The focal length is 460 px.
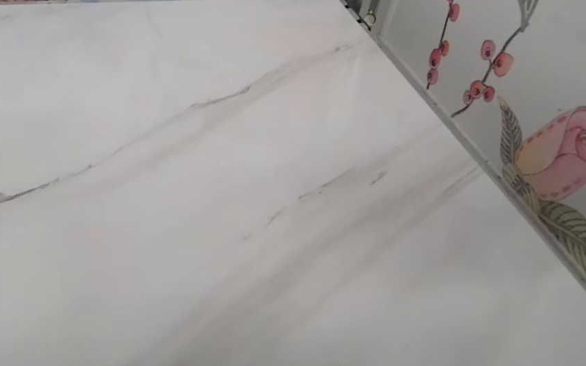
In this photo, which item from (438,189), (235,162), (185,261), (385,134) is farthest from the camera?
(385,134)

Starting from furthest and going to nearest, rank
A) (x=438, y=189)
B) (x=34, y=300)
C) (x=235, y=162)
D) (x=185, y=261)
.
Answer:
(x=438, y=189) → (x=235, y=162) → (x=185, y=261) → (x=34, y=300)

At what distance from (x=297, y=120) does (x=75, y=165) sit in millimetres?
148

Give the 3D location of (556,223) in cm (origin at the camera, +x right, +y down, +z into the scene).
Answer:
(17.9, 2.5, 36.9)

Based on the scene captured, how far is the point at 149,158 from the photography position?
0.265 m

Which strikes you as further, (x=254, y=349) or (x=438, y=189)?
(x=438, y=189)

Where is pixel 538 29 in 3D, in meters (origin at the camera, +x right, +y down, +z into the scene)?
(0.170, -0.104, 0.365)

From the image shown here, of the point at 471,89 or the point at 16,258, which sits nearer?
the point at 16,258

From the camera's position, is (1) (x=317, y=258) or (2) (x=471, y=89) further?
(2) (x=471, y=89)

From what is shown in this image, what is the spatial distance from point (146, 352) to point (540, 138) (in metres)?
0.314

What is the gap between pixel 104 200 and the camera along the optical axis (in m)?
0.236

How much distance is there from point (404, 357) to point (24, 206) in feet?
0.644

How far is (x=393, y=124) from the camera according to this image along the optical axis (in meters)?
0.338

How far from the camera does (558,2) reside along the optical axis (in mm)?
350

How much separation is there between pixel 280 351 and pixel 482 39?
1.028 feet

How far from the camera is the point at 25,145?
9.88 inches

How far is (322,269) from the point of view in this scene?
24.0cm

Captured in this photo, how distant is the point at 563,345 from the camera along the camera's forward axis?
0.242m

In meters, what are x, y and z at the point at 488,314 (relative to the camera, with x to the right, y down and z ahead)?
(0.089, 0.057, 0.244)

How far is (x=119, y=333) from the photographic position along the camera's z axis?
19.1 centimetres

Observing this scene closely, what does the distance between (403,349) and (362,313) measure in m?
0.021

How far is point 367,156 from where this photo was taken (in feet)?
1.008
